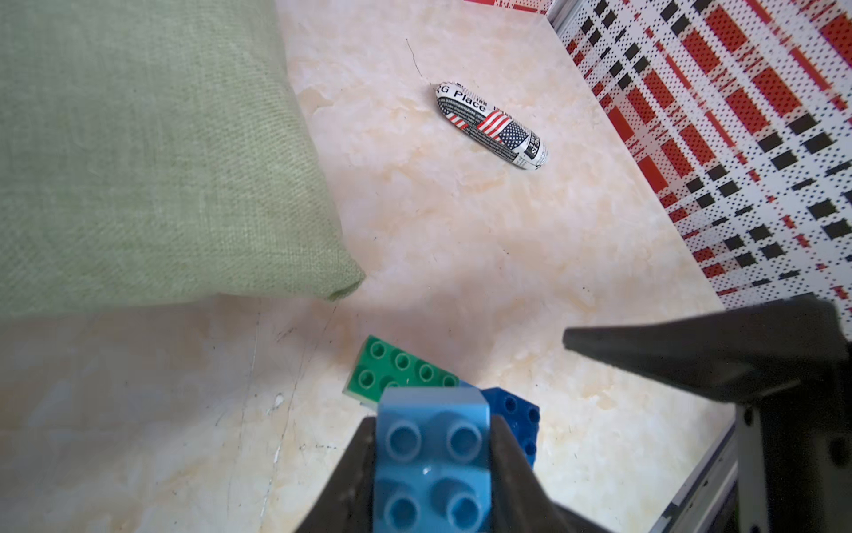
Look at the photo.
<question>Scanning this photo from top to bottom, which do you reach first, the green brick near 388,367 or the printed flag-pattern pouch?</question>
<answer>the printed flag-pattern pouch</answer>
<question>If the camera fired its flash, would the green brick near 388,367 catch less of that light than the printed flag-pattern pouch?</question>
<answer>no</answer>
